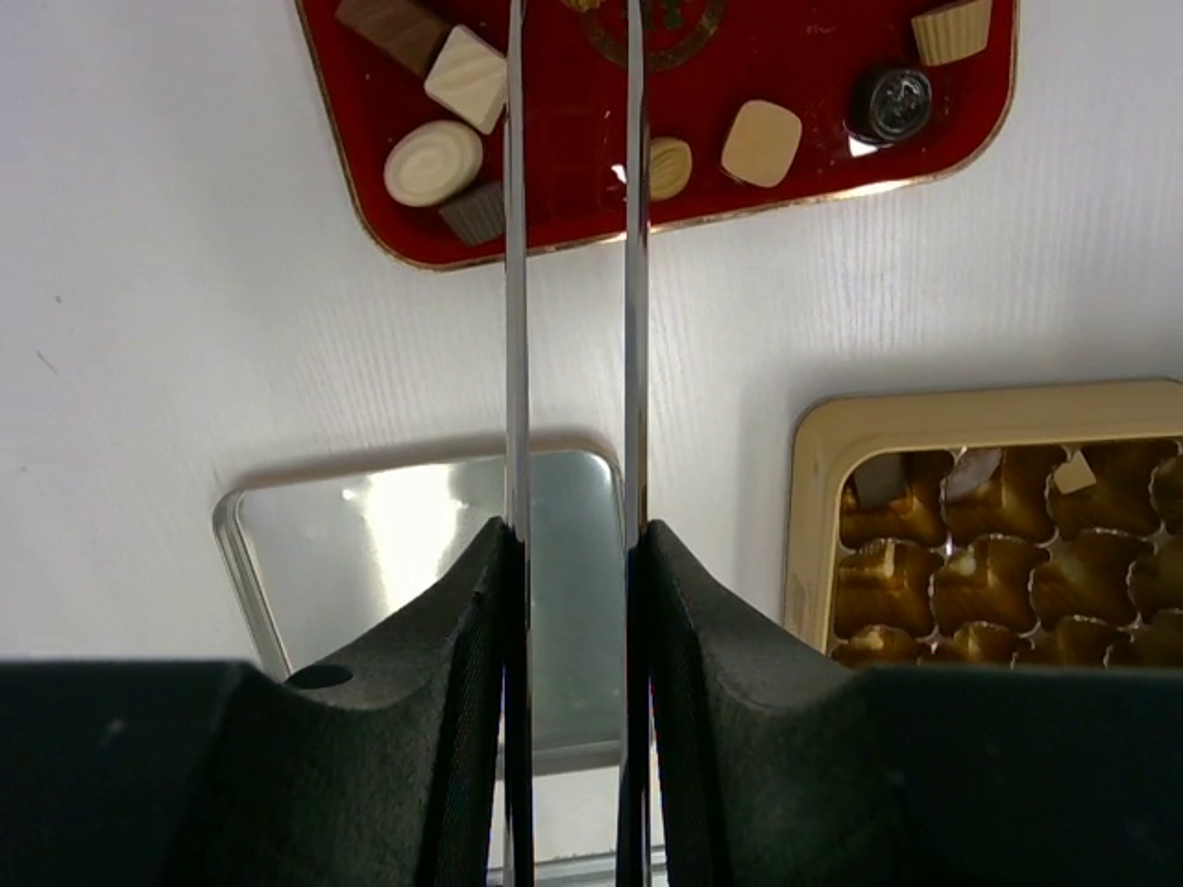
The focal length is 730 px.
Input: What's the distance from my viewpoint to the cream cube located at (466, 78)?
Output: Estimated at 0.250 metres.
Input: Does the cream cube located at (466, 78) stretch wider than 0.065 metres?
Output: No.
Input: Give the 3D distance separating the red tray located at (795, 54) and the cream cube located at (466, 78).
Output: roughly 0.119 metres
